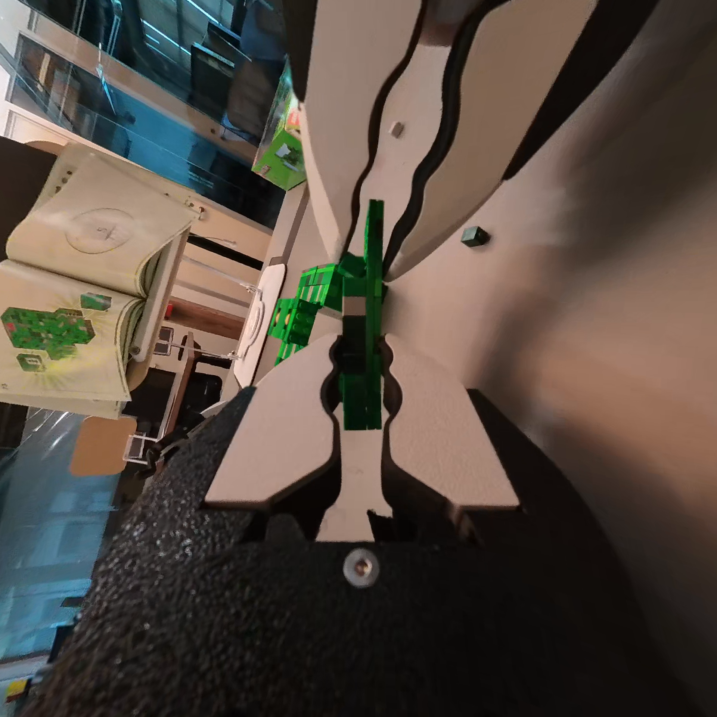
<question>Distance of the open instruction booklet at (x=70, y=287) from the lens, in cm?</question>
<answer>about 40.2 cm</answer>
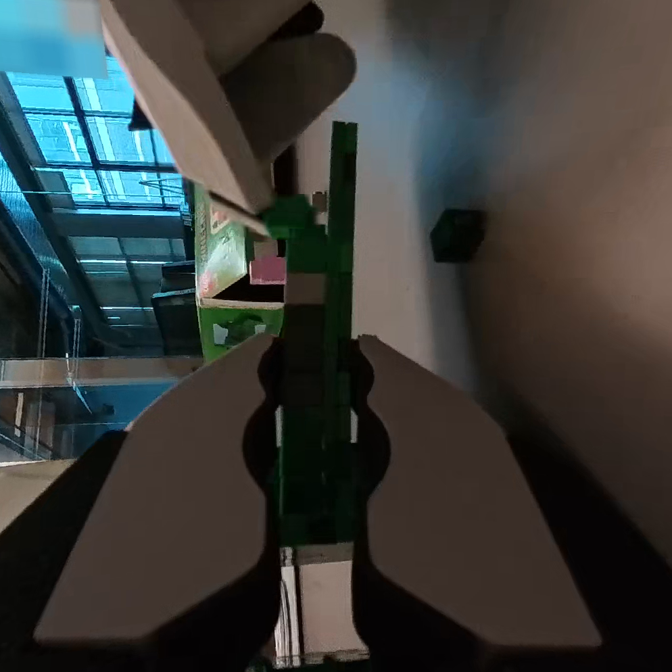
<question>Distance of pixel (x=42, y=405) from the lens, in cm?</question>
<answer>about 417.3 cm</answer>
